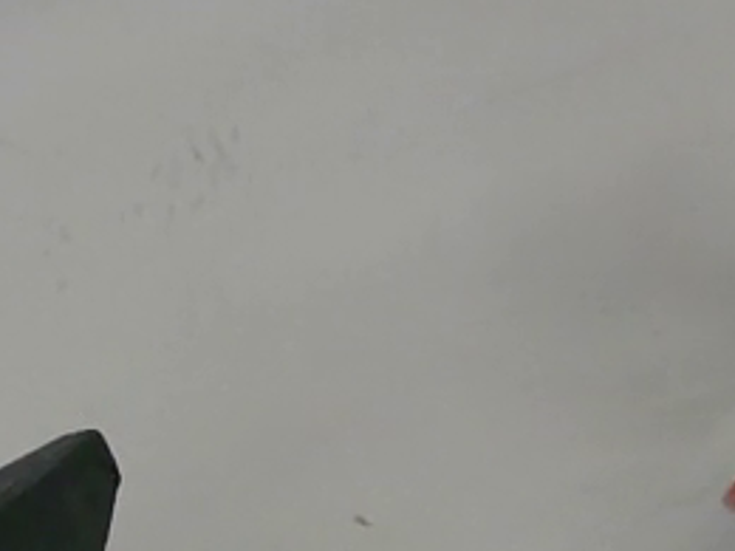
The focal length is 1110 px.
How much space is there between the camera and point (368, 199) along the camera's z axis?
490 millimetres

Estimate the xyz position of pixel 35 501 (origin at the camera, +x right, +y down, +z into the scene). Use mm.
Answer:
(-36, 25, 123)

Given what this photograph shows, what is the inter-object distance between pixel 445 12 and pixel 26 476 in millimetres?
446

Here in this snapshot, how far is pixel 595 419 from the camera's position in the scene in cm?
41.1

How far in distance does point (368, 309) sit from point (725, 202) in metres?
0.153

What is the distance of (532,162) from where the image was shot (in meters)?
0.480

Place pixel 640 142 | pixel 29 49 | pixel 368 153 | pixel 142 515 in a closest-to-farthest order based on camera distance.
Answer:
pixel 142 515, pixel 640 142, pixel 368 153, pixel 29 49

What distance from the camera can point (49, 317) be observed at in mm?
497

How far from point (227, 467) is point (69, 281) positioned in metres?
0.126

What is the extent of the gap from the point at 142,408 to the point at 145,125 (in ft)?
0.497

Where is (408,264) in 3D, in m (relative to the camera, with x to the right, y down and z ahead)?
(0.018, -0.004, 0.467)

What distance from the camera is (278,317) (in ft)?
1.538

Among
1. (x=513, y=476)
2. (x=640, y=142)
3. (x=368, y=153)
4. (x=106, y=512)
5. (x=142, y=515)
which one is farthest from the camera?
(x=368, y=153)

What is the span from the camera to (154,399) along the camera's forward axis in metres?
0.462

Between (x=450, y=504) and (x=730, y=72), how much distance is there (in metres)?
0.229

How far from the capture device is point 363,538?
40.8 cm

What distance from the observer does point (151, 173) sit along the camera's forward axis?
52.8cm

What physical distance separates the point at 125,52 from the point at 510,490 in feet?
1.017

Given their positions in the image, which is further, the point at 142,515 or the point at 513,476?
the point at 142,515

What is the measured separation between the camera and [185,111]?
544 mm

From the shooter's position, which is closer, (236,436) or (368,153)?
(236,436)

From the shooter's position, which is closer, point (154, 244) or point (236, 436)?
point (236, 436)

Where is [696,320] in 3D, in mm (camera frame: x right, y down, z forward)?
(128, 18, 422)
